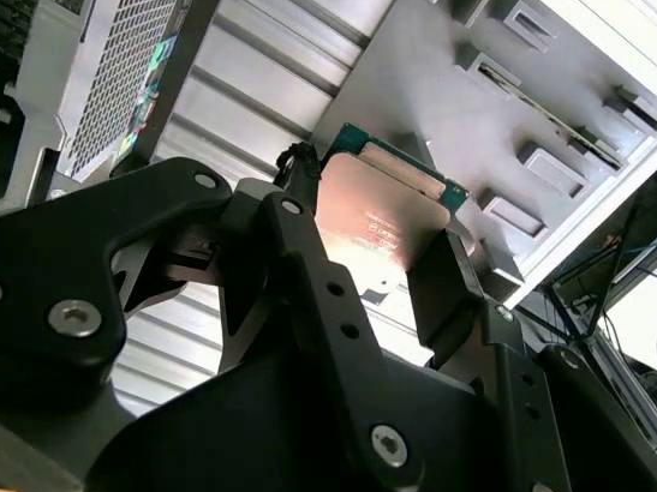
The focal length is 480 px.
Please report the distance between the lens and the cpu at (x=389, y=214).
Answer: 0.150 m
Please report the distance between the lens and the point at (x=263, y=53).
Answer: 0.331 m
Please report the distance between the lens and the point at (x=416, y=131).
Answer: 0.353 m
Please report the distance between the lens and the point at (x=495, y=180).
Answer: 0.370 m
